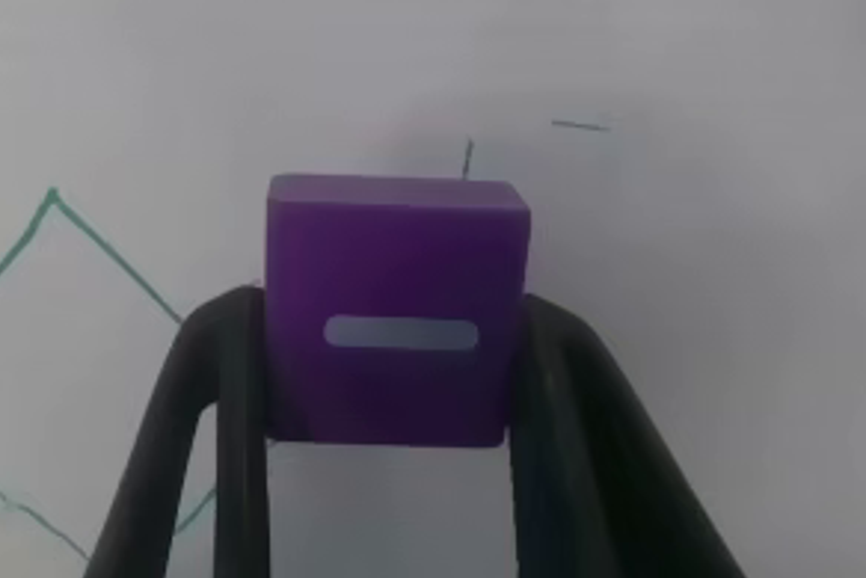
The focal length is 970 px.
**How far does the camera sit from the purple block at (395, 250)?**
Maybe 11.0 centimetres.

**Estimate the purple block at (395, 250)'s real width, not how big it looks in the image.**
It's about 2.9 centimetres across.

